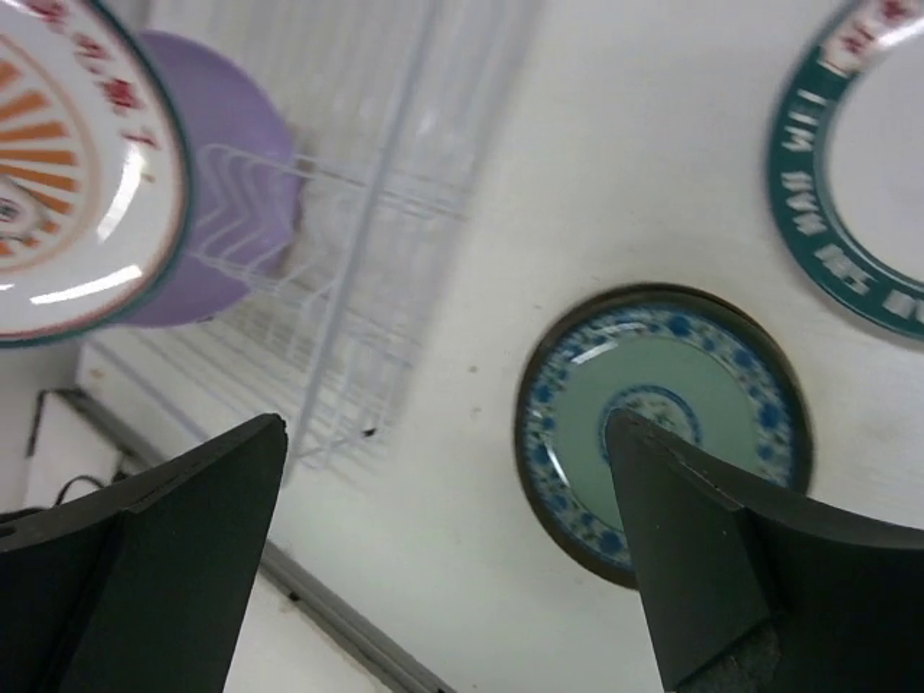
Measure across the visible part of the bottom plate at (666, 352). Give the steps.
Physical size ≈ 15.0 cm
Edge pixels: (526, 490), (778, 349)
Apparent size = √((778 - 526)² + (490 - 349)²) = 289 px
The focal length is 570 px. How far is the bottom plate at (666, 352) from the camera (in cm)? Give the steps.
Distance = focal length · physical size / apparent size = 570 · 15.0 / 289 = 29.6 cm
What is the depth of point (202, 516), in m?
0.102
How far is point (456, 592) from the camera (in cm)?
37.9
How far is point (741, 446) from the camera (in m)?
0.272
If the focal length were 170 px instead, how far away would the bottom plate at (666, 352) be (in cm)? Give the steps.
Distance = focal length · physical size / apparent size = 170 · 15.0 / 289 = 8.8 cm
